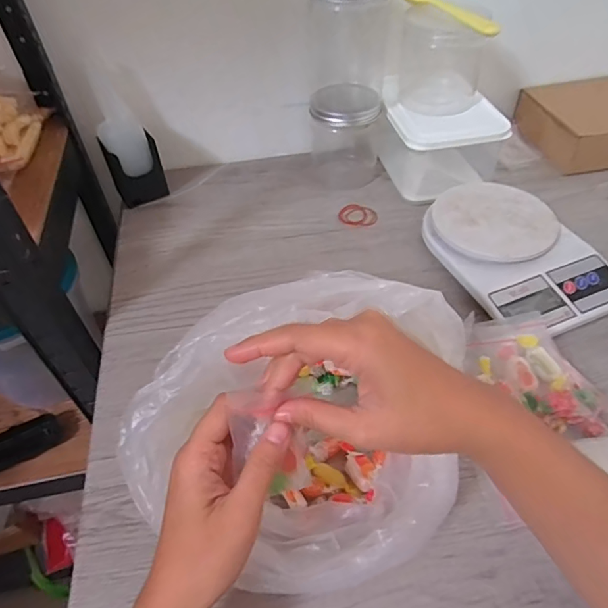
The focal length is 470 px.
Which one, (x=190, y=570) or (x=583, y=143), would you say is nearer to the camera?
(x=190, y=570)

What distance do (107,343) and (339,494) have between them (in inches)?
10.79

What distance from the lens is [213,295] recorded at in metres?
0.506

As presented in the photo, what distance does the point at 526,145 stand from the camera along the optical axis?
67.2cm

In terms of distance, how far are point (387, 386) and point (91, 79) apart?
57.3 centimetres

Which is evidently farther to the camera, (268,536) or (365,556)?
(268,536)

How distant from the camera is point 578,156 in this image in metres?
0.617

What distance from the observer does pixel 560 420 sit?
37.1cm

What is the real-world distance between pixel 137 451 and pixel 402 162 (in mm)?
507

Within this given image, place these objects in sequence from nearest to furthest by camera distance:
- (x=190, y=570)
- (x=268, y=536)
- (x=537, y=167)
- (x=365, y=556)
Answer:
1. (x=190, y=570)
2. (x=365, y=556)
3. (x=268, y=536)
4. (x=537, y=167)

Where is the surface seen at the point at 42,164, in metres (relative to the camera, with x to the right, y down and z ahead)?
(-0.286, -0.152, 0.520)

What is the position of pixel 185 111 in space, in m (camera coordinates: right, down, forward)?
(-0.164, -0.266, 0.656)

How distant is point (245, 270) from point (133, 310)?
0.127 meters

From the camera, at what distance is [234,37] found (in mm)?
615

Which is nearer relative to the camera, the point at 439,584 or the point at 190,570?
the point at 190,570

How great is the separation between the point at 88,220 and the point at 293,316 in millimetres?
532

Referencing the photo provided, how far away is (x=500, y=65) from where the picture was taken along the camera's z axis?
65.8 cm

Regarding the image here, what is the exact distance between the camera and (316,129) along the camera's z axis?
23.78 inches

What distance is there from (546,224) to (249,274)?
0.330 m

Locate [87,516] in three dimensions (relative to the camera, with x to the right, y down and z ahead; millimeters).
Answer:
(-164, 161, 356)

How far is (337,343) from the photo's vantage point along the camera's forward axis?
226 mm

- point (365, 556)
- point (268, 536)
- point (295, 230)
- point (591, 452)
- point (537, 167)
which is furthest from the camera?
point (537, 167)

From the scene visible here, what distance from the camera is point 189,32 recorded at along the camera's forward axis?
604mm
